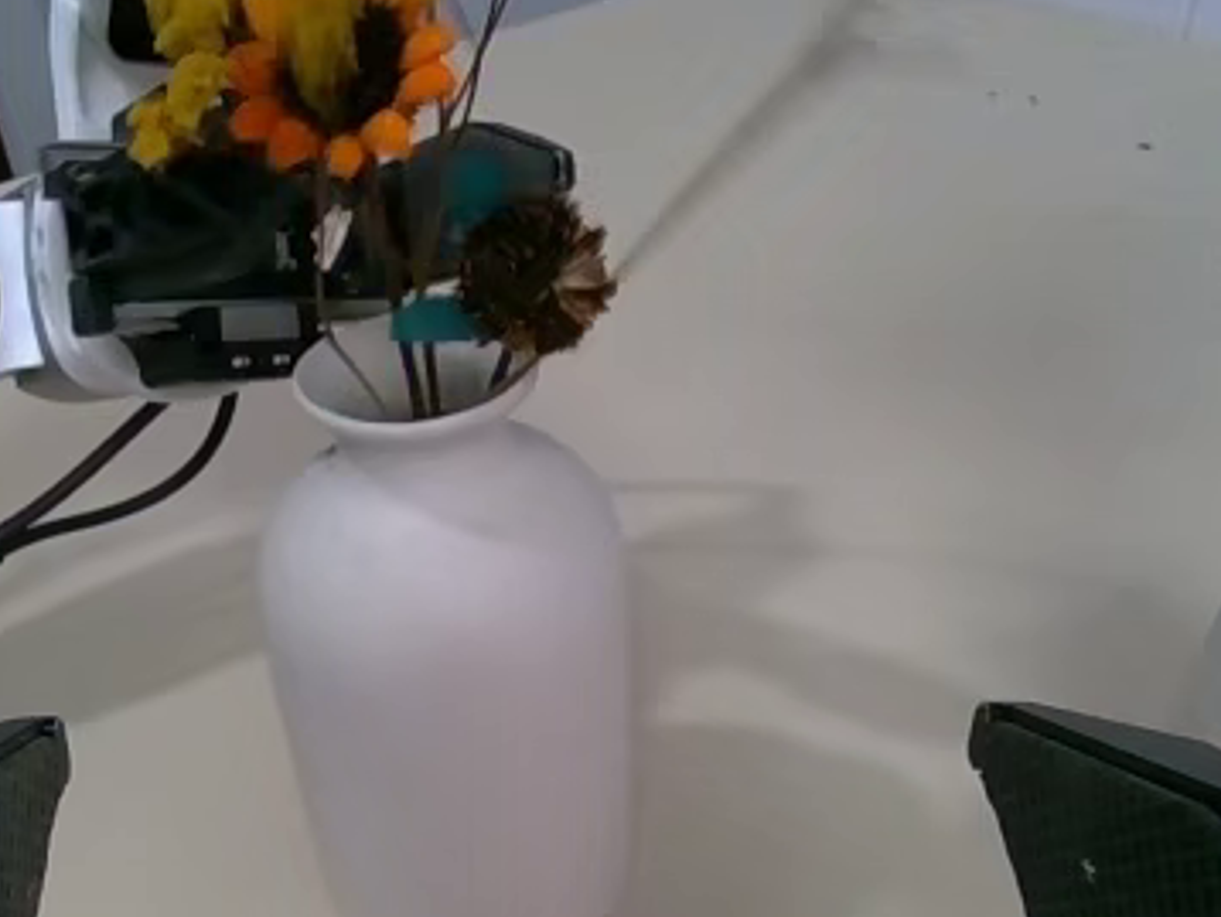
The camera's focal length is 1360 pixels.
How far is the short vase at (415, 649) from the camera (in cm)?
27.9
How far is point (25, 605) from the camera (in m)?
0.441
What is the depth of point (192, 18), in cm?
21.0
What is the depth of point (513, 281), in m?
0.229
